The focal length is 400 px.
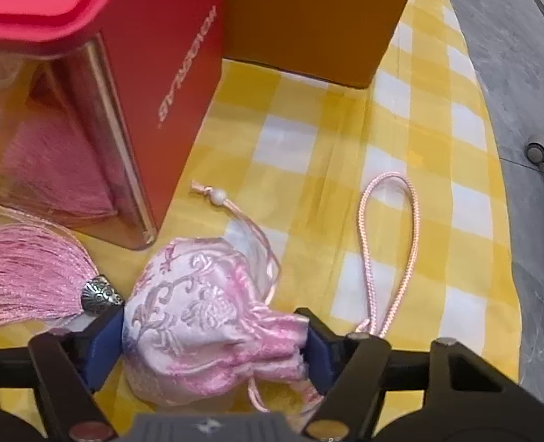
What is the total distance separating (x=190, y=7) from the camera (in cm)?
12.2

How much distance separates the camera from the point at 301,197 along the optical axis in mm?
183

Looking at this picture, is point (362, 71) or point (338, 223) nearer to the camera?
point (338, 223)

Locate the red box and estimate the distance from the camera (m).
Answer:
(87,19), 0.066 m

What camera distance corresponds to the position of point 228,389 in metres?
0.123

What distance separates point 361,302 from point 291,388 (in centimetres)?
4.7

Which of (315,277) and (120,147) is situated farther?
(315,277)

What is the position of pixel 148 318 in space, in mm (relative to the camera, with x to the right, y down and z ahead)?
(-40, 32, 124)

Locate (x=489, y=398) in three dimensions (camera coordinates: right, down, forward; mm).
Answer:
(46, 36, 69)

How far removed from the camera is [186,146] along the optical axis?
0.572ft

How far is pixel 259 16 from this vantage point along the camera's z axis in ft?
0.595

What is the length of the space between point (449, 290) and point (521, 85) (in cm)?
98.1

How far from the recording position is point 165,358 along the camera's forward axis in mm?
119

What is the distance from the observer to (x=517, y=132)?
789mm

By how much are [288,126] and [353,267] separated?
0.076 m

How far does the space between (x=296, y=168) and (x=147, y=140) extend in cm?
8.5

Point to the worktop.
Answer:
(330, 138)

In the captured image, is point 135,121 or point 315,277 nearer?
point 135,121

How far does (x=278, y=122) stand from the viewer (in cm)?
19.8
